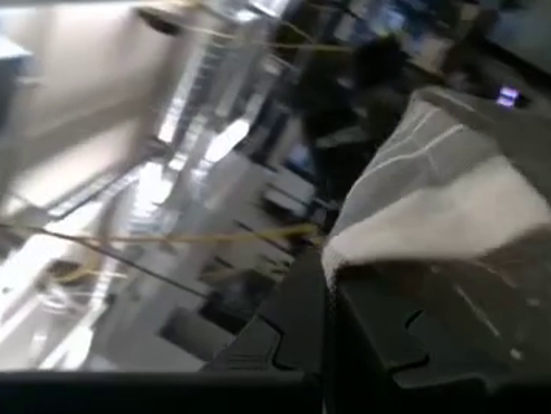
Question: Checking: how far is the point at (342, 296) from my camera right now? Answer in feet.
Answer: around 0.3 ft

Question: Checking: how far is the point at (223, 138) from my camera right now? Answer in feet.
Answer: around 15.3 ft

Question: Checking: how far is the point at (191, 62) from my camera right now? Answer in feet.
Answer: around 13.5 ft

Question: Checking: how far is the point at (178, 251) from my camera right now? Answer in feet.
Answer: around 15.0 ft

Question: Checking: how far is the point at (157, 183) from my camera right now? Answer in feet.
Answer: around 14.7 ft

